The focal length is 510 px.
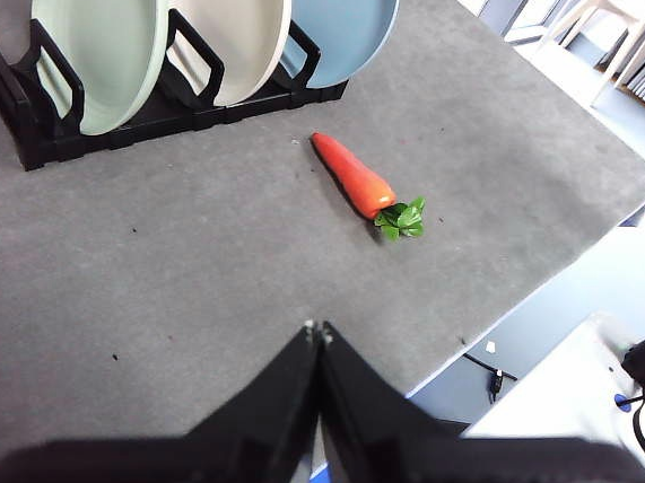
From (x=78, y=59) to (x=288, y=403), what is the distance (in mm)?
511

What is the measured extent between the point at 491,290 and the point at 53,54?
1.634 feet

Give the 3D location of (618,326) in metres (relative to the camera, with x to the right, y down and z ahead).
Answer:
(0.339, 0.098, 0.595)

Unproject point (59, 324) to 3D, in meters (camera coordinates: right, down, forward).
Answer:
(-0.199, 0.063, 0.389)

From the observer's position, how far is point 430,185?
25.74 inches

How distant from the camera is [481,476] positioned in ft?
0.173

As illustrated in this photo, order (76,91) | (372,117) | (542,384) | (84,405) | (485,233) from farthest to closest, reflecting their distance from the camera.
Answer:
(372,117)
(485,233)
(542,384)
(76,91)
(84,405)

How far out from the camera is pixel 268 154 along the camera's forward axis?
0.583 m

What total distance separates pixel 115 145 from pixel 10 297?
0.186 meters

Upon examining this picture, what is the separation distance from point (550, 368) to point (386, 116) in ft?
1.255

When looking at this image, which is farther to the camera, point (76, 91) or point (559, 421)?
point (559, 421)

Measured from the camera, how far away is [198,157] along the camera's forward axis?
0.542 meters

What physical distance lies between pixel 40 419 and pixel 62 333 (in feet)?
0.211

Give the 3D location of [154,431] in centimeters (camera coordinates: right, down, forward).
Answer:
(-12.0, 13.6, 36.8)

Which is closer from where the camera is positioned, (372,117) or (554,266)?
(554,266)

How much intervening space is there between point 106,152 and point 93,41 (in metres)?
0.106

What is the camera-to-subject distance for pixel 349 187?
56.6cm

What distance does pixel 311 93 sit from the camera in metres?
0.652

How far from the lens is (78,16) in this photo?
491 millimetres

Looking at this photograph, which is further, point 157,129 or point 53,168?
point 157,129

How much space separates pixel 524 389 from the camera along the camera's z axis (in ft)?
1.625

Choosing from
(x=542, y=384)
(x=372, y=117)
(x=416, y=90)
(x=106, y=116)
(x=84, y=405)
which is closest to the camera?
(x=84, y=405)

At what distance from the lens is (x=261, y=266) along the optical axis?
48.3 centimetres
